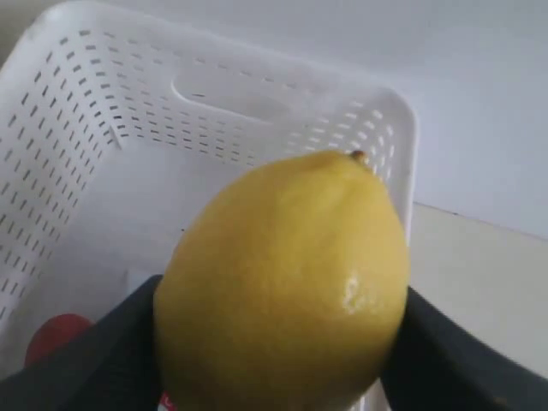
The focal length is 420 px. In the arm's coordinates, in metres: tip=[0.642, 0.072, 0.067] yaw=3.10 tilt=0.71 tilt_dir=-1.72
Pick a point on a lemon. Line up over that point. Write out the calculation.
Lemon: pixel (282, 283)
Going straight down, the gripper lands at: (277, 308)
Gap right in the picture ≈ -0.005 m
Gap up in the picture ≈ 0.001 m
Picture right, in the arm's axes = (cos(yaw), sin(yaw)) = (cos(3.10), sin(3.10)) = (-0.999, 0.042)
Picture up, in the arm's axes = (-sin(yaw), cos(yaw)) = (-0.042, -0.999)
Move = gap right · picture right + gap up · picture up = -0.005 · (-0.999, 0.042) + 0.001 · (-0.042, -0.999) = (0.005, -0.001) m
Target = tip + move = (0.642, 0.072) + (0.005, -0.001) = (0.647, 0.071) m
Distance to move = √(0.005² + (-0.001)²) = 0.005 m
Lined up already (within 0.02 m)? 0.005 < 0.02, so yes
